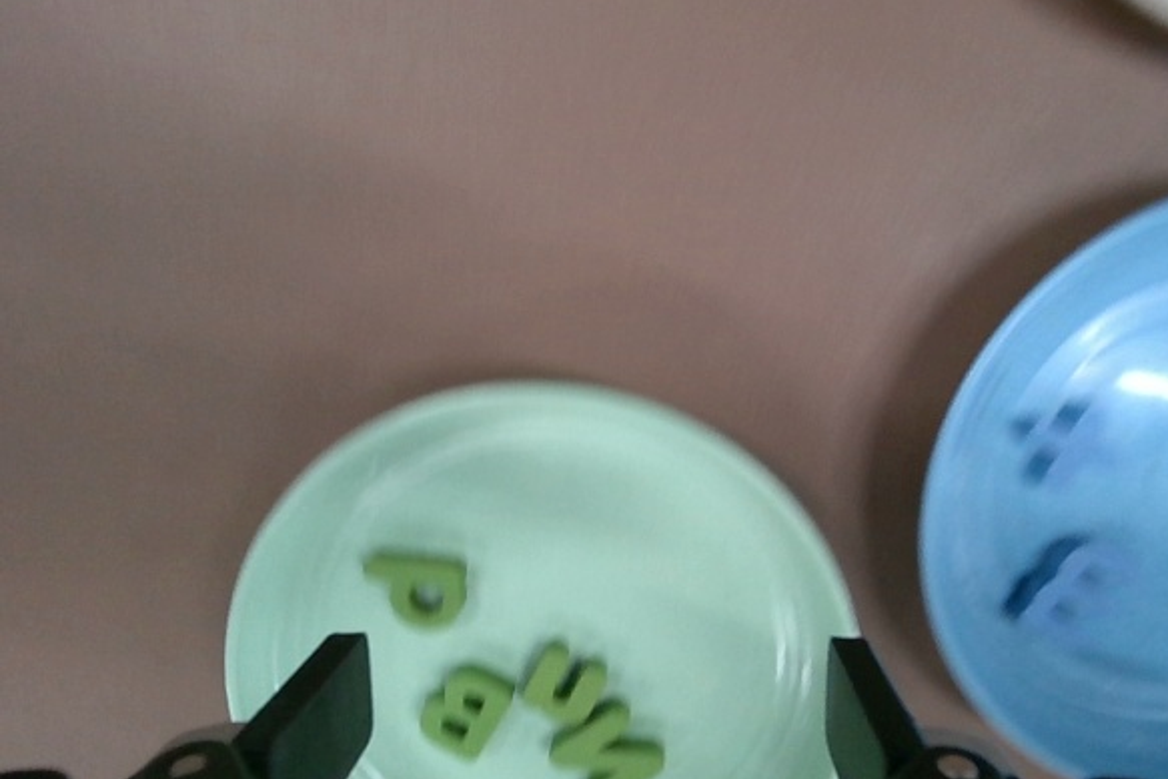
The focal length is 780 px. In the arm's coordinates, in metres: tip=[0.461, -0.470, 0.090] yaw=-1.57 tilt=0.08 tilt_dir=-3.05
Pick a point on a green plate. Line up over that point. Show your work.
Green plate: at (622, 533)
Where the gripper would land: (613, 530)
Gap right in the image: about 0.002 m
Gap up in the image: about -0.001 m
Image right, in the arm's axes = (cos(yaw), sin(yaw)) = (cos(-1.57), sin(-1.57)) = (0.001, -1.000)
Image up, in the arm's axes = (-sin(yaw), cos(yaw)) = (1.000, 0.001)
Move = gap right * image right + gap up * image up = 0.002 * (0.001, -1.000) + (-0.001) * (1.000, 0.001) = (-0.001, -0.002) m
Goal = tip + move = (0.461, -0.470) + (-0.001, -0.002) = (0.460, -0.472) m
Distance to move = sqrt((-0.001)^2 + (-0.002)^2) = 0.002 m
Lined up before moving (within 0.02 m)? 0.002 < 0.02, so yes
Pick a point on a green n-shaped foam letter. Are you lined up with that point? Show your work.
Green n-shaped foam letter: at (622, 763)
Where the gripper would land: (613, 530)
Gap right in the image: about 0.000 m
Gap up in the image: about -0.083 m
Image right, in the arm's axes = (cos(yaw), sin(yaw)) = (cos(-1.57), sin(-1.57)) = (0.001, -1.000)
Image up, in the arm's axes = (-sin(yaw), cos(yaw)) = (1.000, 0.001)
Move = gap right * image right + gap up * image up = 0.000 * (0.001, -1.000) + (-0.083) * (1.000, 0.001) = (-0.083, 0.000) m
Goal = tip + move = (0.461, -0.470) + (-0.083, 0.000) = (0.378, -0.470) m
Distance to move = sqrt((-0.083)^2 + 0.000^2) = 0.083 m
Lined up (within 0.02 m)? 0.083 >= 0.02, so no
